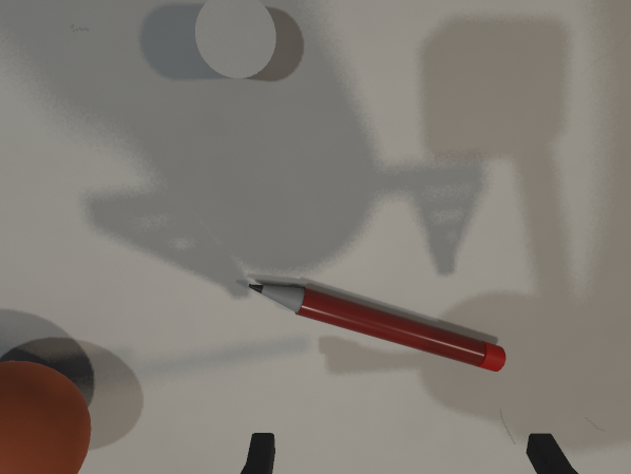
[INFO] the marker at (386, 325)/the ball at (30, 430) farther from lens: The marker.
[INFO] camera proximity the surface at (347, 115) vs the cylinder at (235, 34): The cylinder at (235, 34).
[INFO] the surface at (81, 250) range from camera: 178 millimeters.
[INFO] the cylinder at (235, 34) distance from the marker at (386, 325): 122 millimeters.
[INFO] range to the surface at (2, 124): 161 millimeters.
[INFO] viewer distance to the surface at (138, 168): 171 millimeters.
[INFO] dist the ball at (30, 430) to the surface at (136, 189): 87 millimeters.
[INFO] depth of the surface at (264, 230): 184 millimeters.
